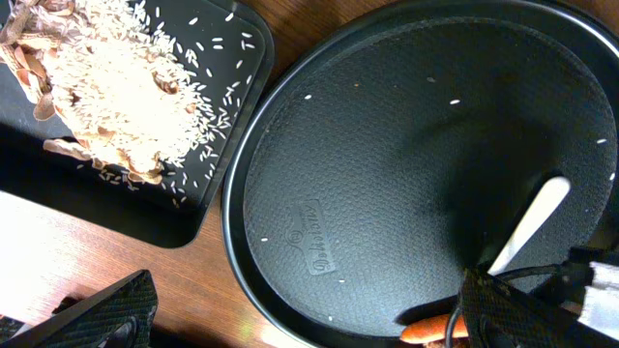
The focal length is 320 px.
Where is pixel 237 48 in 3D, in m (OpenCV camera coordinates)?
(-0.052, -0.090, 0.223)

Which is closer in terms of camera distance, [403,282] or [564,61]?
[564,61]

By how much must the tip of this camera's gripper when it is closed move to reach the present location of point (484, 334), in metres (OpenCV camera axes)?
(0.048, 0.010, -0.011)

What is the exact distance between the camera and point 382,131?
0.828 feet

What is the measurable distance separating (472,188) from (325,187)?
13.0 centimetres

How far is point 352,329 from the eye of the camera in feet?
1.146

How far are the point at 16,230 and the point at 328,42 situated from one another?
0.322 m

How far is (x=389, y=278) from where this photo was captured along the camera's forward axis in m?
0.319

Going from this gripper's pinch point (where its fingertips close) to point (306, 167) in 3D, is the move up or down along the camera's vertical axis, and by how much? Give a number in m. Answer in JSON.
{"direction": "up", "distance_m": 0.040}

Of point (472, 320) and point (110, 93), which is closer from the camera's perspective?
point (472, 320)

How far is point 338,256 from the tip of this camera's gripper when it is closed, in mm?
216

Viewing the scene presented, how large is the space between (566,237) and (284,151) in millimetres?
285

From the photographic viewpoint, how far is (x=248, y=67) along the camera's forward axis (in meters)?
0.228

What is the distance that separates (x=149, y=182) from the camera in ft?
0.843

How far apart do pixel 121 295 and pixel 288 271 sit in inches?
9.55

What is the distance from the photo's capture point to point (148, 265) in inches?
12.03

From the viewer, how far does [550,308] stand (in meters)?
0.067

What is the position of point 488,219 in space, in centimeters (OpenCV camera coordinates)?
(16.6, 4.2, 29.1)

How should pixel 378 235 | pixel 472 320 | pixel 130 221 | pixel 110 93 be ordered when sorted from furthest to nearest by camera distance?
pixel 378 235, pixel 130 221, pixel 110 93, pixel 472 320

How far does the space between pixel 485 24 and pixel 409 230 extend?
6.99 inches

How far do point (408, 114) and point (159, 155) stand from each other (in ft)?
0.657

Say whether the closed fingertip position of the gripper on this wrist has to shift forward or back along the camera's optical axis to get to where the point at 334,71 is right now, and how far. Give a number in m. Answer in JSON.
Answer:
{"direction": "forward", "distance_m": 0.136}

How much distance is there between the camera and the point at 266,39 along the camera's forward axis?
0.221 m

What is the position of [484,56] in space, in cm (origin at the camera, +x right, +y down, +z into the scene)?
(12.8, -8.7, 23.0)

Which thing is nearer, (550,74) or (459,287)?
(550,74)

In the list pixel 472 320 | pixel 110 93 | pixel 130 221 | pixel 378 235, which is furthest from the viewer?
pixel 378 235

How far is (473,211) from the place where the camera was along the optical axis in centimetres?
28.7
